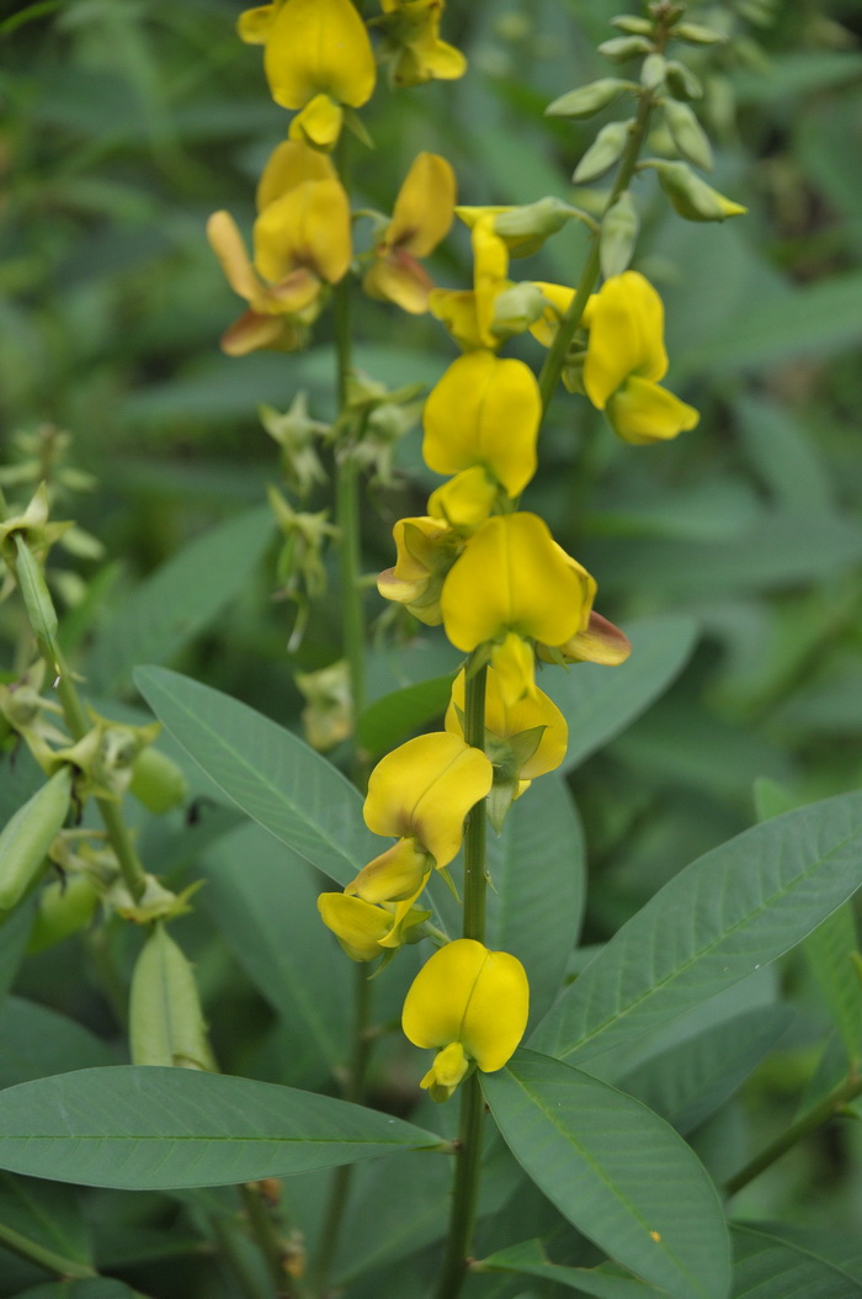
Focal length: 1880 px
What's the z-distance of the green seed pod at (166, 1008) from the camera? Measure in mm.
368 millimetres
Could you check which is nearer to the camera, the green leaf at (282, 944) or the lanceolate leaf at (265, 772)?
the lanceolate leaf
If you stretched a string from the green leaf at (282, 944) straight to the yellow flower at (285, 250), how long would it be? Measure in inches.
7.0 inches
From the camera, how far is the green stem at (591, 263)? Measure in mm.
320 millimetres
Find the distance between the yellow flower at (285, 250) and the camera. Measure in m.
0.394 metres
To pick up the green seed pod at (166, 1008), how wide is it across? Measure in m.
0.014 metres
